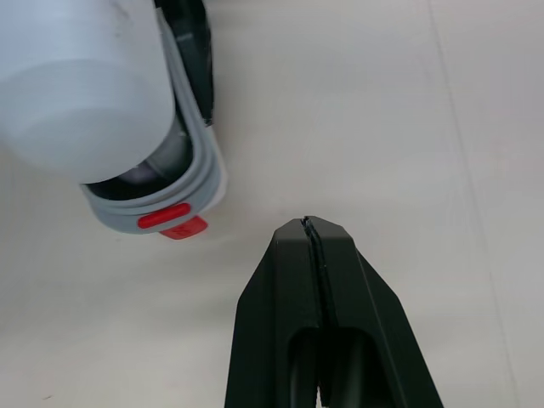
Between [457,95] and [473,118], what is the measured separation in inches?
0.74

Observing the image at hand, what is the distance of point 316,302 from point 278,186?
0.406 feet

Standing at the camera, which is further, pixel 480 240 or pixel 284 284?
pixel 480 240

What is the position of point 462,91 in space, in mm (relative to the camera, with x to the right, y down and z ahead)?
(128, -78, 224)

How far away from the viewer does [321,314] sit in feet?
0.198

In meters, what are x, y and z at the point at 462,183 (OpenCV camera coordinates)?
(0.121, -0.014, 0.213)

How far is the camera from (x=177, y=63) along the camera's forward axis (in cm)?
12.0

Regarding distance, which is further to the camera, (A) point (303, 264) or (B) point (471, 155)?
(B) point (471, 155)

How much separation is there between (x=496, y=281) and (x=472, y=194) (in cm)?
5.5

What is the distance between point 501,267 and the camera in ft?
0.666

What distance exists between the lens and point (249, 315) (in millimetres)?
63

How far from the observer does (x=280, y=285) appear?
63 millimetres

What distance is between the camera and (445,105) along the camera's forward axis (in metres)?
0.222

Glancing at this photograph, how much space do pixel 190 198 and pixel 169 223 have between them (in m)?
0.012

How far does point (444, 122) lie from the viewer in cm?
21.9

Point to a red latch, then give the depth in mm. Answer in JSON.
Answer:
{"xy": [164, 216], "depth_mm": 116}

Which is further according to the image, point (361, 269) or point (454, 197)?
point (454, 197)

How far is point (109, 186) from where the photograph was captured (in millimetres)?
113
